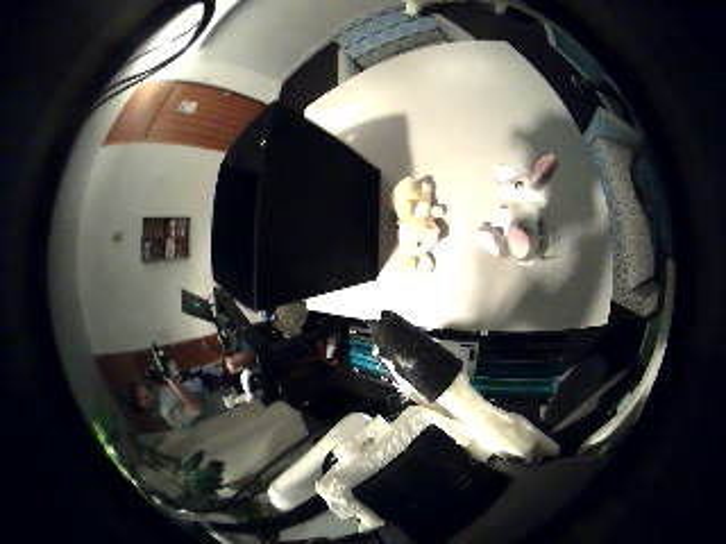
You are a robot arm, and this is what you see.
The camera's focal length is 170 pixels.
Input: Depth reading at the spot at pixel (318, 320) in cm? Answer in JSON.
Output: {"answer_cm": 132.8}
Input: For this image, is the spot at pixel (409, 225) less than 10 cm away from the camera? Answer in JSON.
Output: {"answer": false}
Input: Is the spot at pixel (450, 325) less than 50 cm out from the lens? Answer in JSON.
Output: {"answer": true}
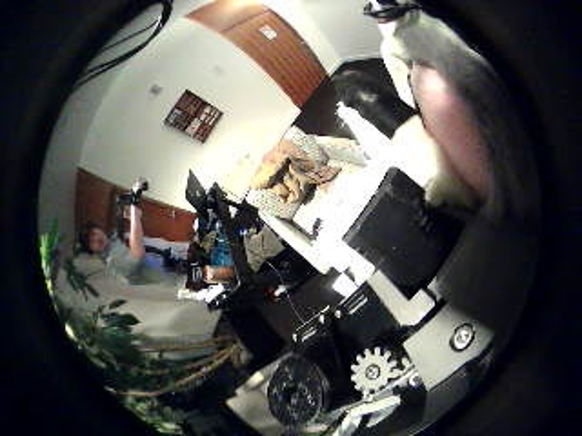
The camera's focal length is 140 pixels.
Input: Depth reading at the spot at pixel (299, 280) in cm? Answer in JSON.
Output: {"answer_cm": 107.2}
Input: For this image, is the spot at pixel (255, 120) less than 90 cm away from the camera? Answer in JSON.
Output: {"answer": false}
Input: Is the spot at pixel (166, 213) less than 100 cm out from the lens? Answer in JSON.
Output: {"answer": false}
